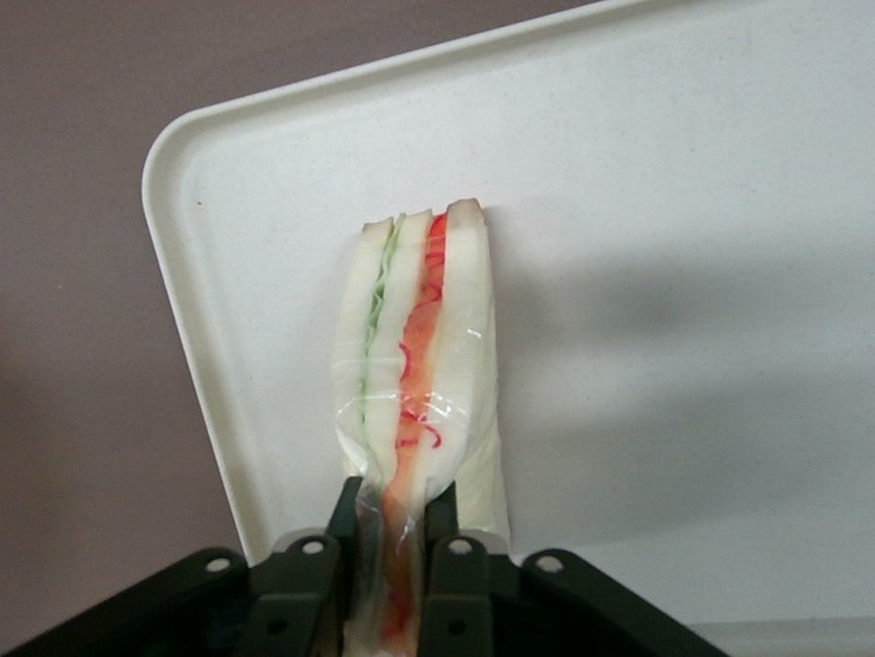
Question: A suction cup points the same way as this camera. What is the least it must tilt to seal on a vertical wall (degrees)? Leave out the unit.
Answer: 75

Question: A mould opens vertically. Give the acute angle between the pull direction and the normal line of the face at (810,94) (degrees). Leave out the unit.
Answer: 0

